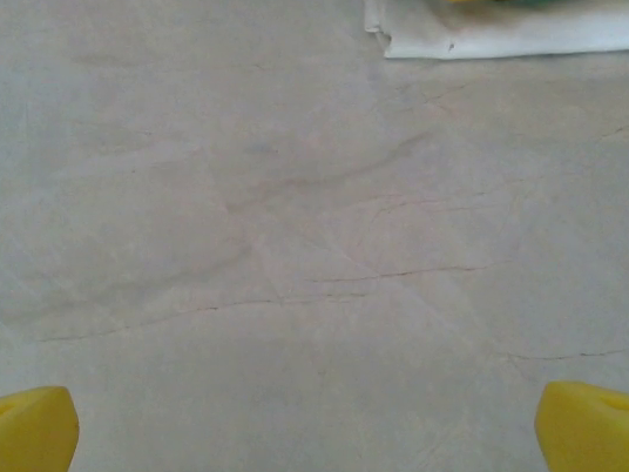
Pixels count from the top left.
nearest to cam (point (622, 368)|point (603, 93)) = point (622, 368)
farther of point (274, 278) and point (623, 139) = point (623, 139)
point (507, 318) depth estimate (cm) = 15.4
